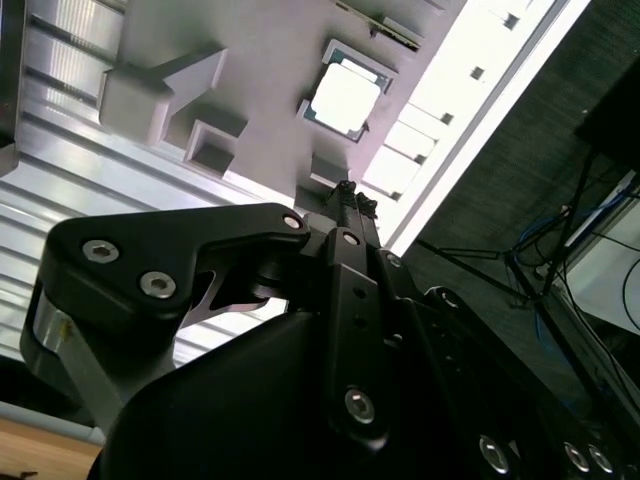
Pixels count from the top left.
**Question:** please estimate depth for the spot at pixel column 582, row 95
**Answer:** 1.094 m.

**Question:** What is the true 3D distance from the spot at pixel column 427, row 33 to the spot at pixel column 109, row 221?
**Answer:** 0.280 m.

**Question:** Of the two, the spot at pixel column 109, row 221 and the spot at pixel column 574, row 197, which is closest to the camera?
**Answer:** The spot at pixel column 109, row 221.

